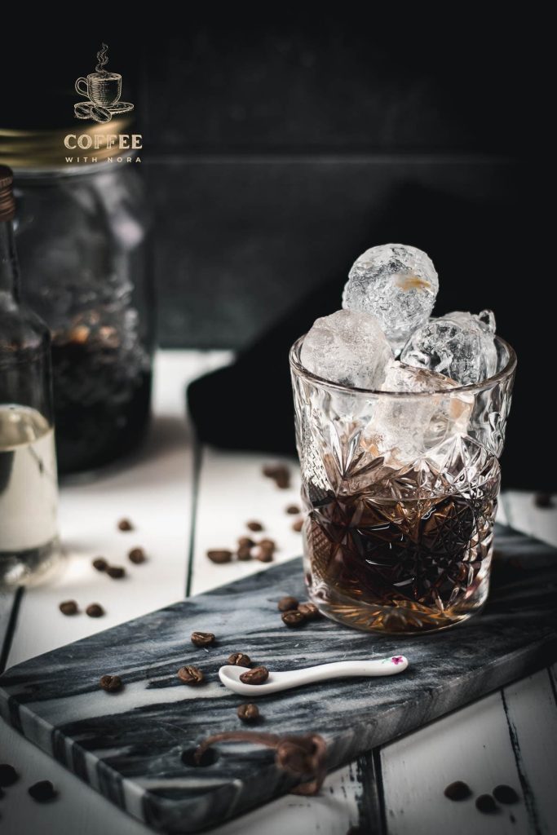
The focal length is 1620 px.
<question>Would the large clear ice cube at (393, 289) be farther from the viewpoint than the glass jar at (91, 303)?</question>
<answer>No.</answer>
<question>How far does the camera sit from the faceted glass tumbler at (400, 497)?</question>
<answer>62.6 cm.</answer>
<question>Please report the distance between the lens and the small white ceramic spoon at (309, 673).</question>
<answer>61.9 cm.</answer>
